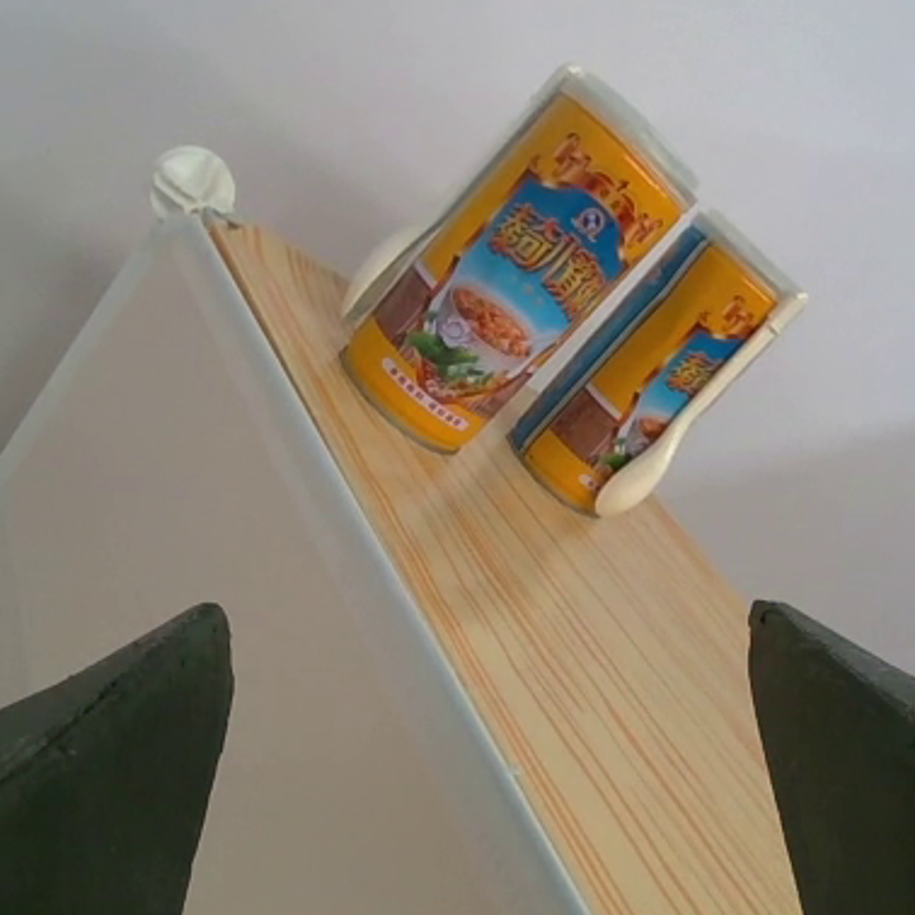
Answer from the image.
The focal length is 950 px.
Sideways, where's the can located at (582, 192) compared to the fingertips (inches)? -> Close to 1.3 inches to the right.
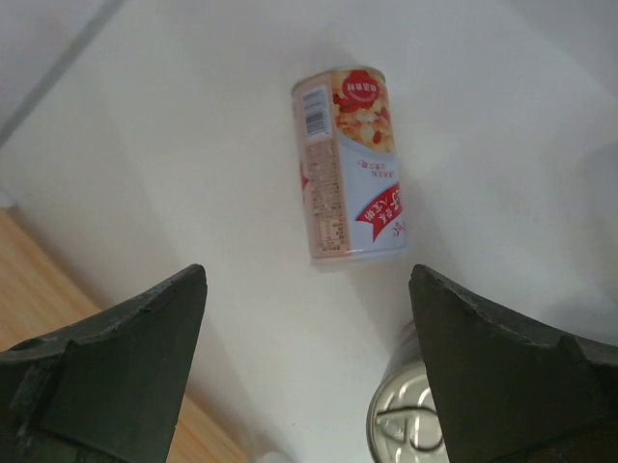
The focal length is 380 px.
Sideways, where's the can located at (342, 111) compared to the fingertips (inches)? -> Close to 0.8 inches to the right.
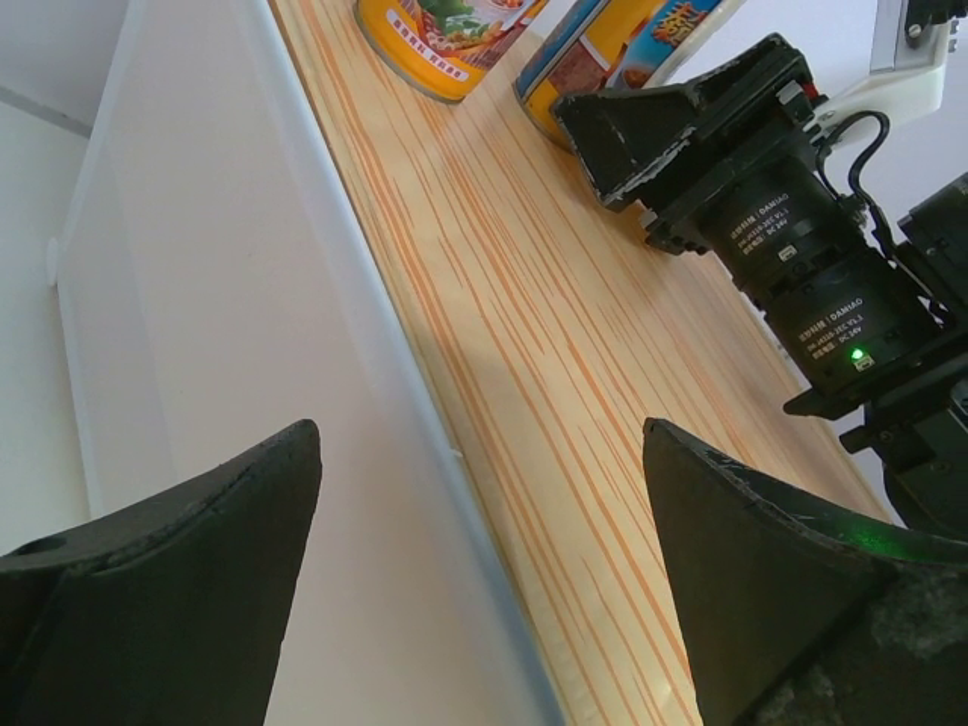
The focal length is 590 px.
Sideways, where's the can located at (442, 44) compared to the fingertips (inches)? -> Close to 0.6 inches to the left.
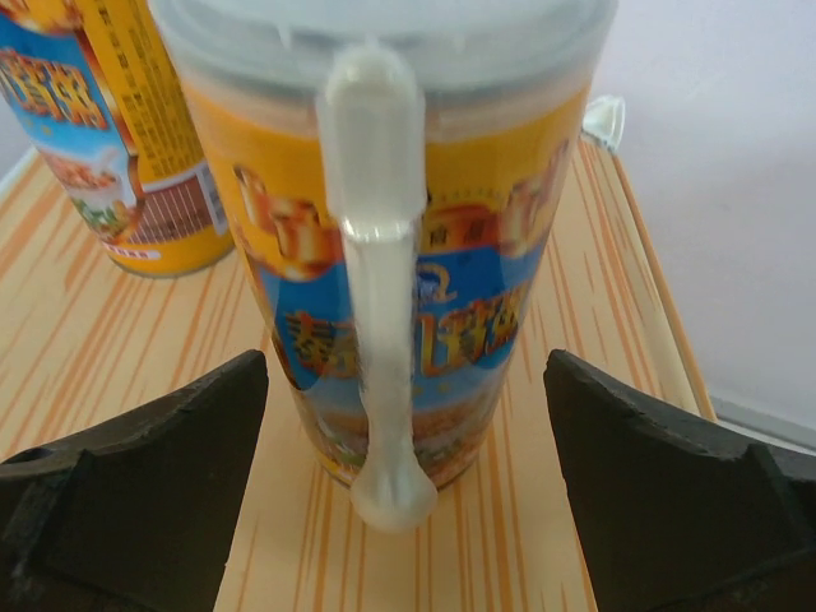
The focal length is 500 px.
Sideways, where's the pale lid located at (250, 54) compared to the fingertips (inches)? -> Close to 0.6 inches to the left.
